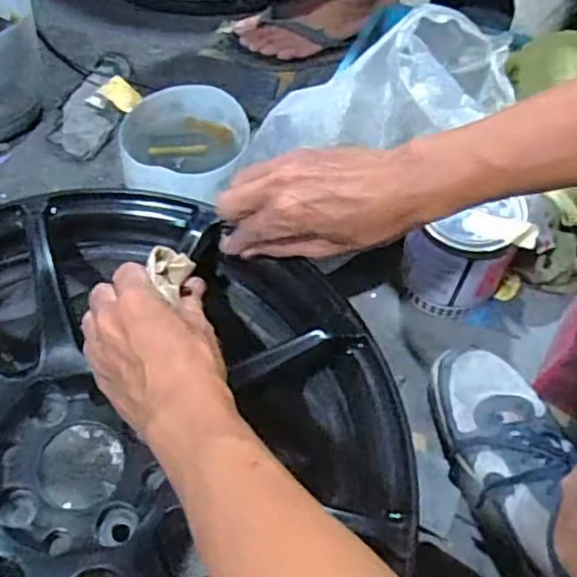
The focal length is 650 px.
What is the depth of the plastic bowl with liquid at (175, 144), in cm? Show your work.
Edges: (117, 139), (250, 139)
Actual size ~ 15.9 cm
Size in pixels = 250 - 117 = 133 px
Distance from the camera = focal length * actual size / size in pixels = 650 * 15.9 / 133 = 77.7 cm
